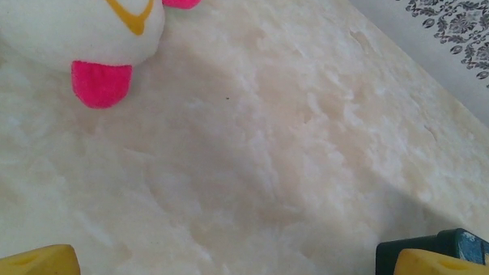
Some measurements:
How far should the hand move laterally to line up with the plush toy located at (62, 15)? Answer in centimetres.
Roughly 9.3 centimetres to the left.
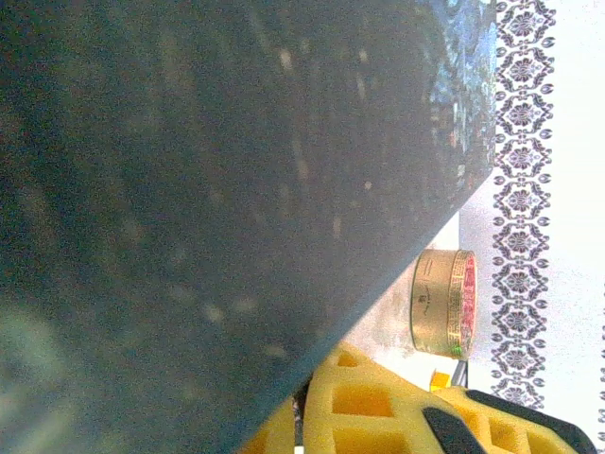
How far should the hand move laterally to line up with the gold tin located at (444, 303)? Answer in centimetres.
Roughly 11.8 centimetres to the right.
